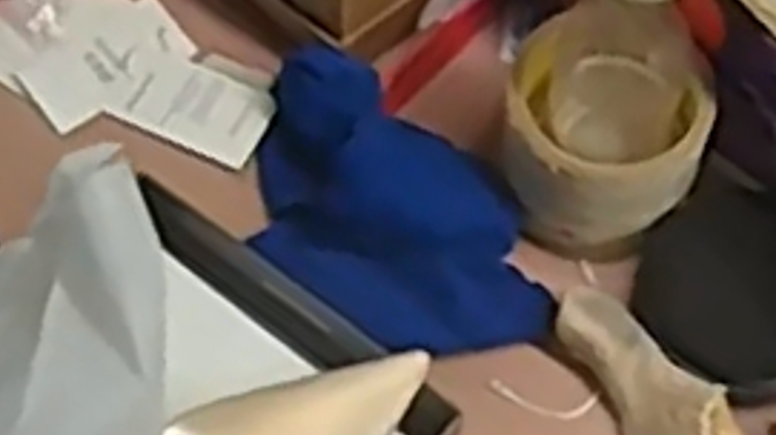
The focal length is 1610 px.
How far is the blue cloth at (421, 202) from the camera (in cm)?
72.1
